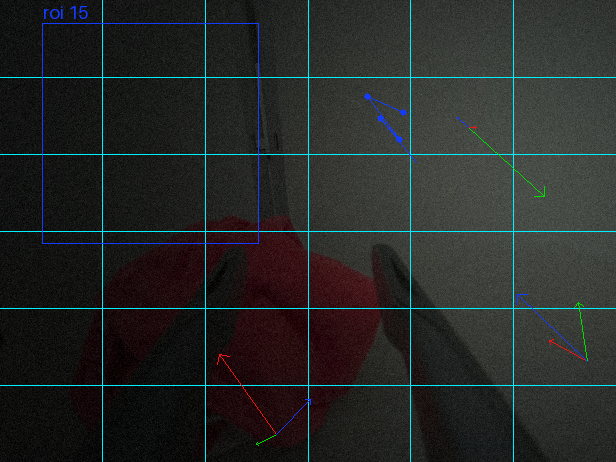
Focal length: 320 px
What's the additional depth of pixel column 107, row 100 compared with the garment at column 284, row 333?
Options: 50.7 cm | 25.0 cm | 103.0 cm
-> 50.7 cm
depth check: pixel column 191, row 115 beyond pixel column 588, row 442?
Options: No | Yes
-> Yes
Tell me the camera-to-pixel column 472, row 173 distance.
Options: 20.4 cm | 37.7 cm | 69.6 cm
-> 69.6 cm
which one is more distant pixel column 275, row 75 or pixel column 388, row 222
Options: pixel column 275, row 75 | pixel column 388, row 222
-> pixel column 388, row 222
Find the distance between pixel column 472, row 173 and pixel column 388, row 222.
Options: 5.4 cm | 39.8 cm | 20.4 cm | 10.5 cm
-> 20.4 cm
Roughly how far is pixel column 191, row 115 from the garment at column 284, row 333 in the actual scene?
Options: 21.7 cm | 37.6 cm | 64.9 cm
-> 64.9 cm
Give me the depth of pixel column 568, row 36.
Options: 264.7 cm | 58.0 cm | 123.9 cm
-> 58.0 cm
